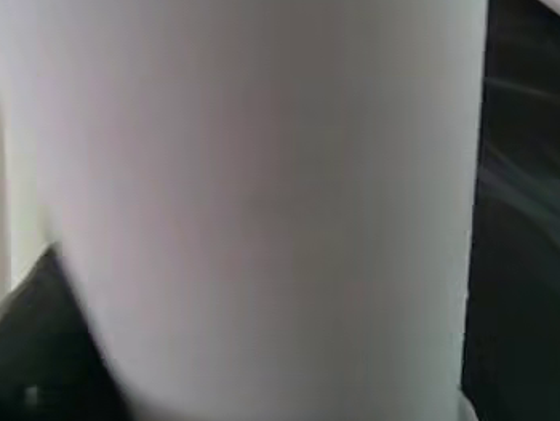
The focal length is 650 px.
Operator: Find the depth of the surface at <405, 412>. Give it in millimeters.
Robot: About 66 millimeters.
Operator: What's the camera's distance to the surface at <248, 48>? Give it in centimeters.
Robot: The camera is 4.8 centimeters from the surface at <248, 48>.
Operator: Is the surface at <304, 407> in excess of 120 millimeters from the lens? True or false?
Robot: False
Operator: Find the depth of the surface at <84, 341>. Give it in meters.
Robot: I'd estimate 0.068 meters.
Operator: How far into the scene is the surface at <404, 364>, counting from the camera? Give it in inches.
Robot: Looks like 2.5 inches.
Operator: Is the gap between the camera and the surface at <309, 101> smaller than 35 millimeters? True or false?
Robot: False
